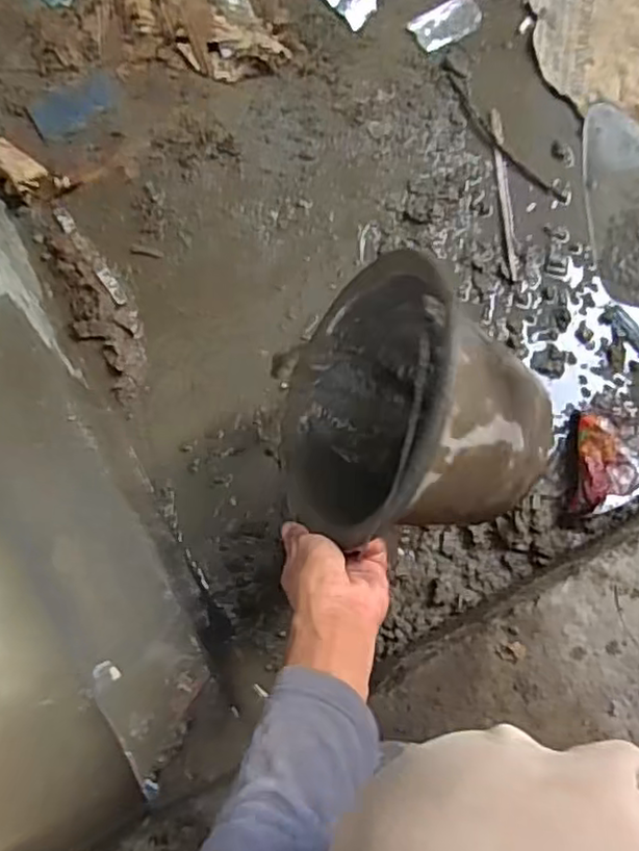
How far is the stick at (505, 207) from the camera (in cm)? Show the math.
Edge pixels: (494, 109), (514, 284)
Actual size ≈ 23.2 cm
Size in pixels = sqrt((514 - 494)^2 + (284 - 109)^2) = 176 px
Focal length ≈ 680 px
Distance from the camera = focal length * actual size / size in pixels = 680 * 23.2 / 176 = 89.6 cm
